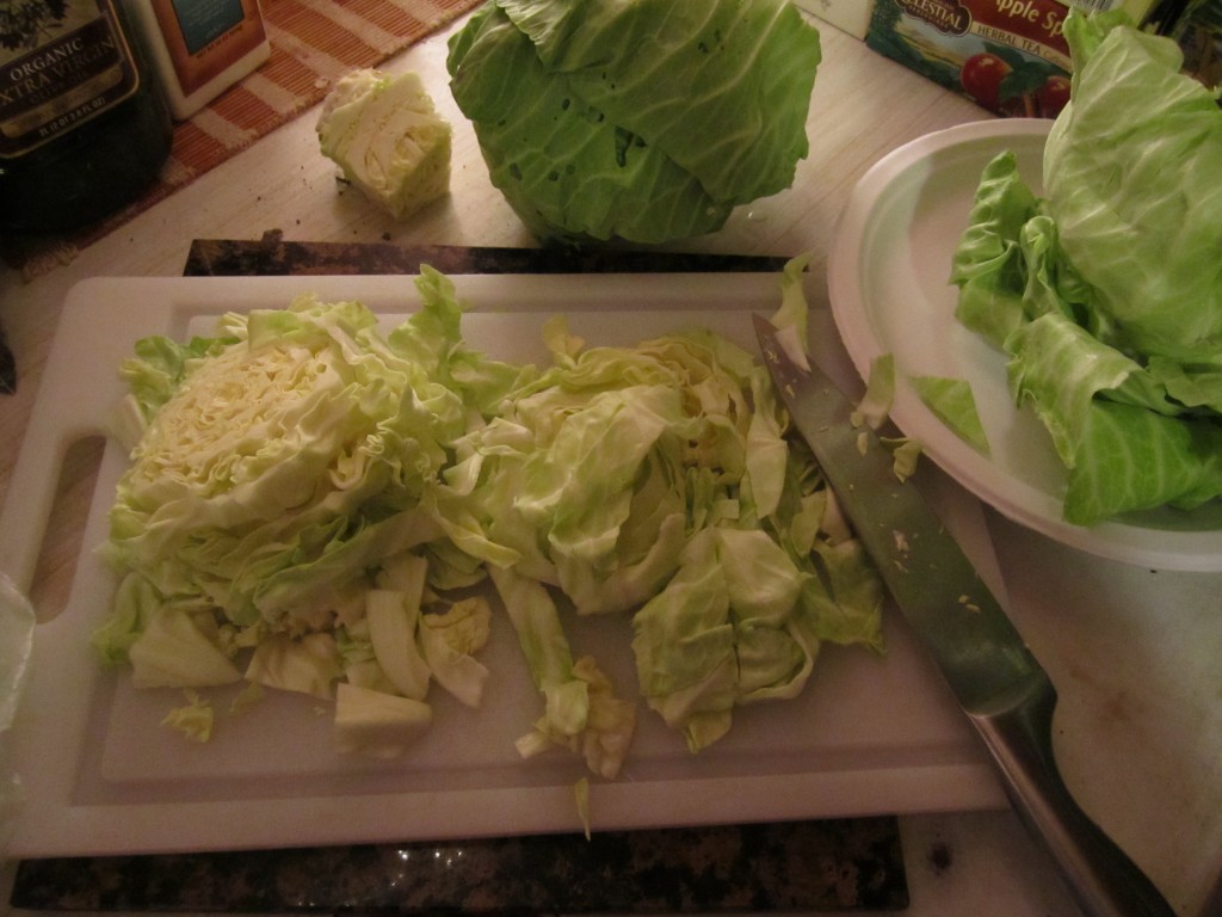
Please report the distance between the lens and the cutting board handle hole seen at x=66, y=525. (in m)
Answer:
around 0.558 metres
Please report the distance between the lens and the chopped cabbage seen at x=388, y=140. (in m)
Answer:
around 0.627 metres
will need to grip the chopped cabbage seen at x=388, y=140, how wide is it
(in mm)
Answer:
around 55 millimetres
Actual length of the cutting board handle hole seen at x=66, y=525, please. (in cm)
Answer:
around 8.3 centimetres
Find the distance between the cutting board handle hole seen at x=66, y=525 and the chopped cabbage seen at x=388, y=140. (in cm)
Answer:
around 23.9 centimetres
